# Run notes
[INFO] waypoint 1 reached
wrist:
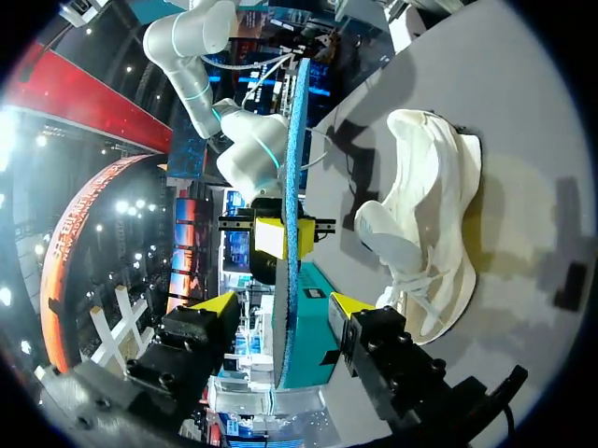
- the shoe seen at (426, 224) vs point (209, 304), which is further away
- The shoe seen at (426, 224)
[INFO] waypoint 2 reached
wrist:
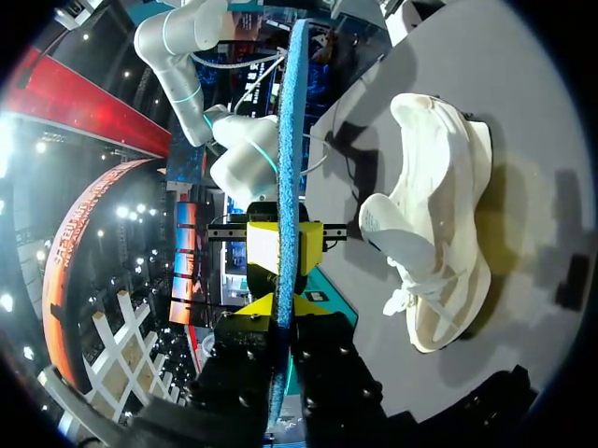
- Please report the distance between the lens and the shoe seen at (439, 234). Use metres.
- 0.12 m
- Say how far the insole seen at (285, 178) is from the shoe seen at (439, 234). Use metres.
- 0.13 m
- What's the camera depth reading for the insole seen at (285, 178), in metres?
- 0.07 m
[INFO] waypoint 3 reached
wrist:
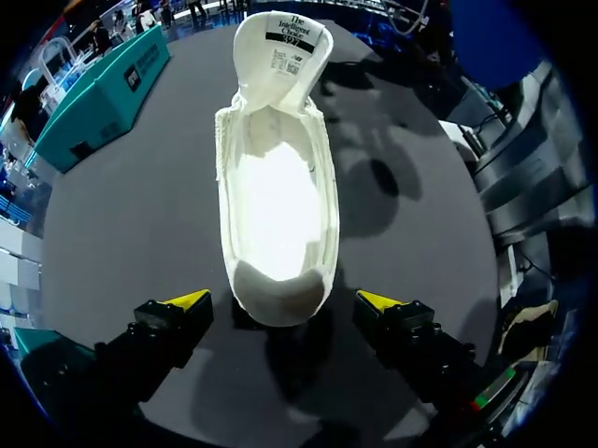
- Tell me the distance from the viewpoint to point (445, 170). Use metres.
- 0.24 m
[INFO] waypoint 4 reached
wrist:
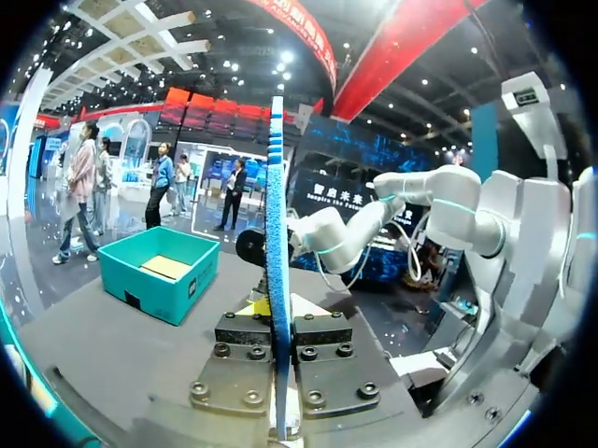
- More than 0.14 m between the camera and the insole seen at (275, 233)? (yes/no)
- No
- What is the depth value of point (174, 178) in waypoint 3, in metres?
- 0.22 m
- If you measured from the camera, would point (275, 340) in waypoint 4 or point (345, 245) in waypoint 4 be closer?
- Point (275, 340) in waypoint 4
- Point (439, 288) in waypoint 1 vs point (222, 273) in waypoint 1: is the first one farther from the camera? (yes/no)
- No
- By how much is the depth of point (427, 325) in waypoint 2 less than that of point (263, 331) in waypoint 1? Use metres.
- 4.54 m
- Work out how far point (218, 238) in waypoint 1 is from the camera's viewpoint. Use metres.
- 5.59 m
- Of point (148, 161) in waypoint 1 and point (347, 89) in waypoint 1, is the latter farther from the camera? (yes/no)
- No
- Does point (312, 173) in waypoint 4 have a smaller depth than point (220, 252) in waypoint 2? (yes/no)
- Yes
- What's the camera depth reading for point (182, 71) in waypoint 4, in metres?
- 3.62 m
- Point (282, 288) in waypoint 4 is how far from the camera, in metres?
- 0.08 m
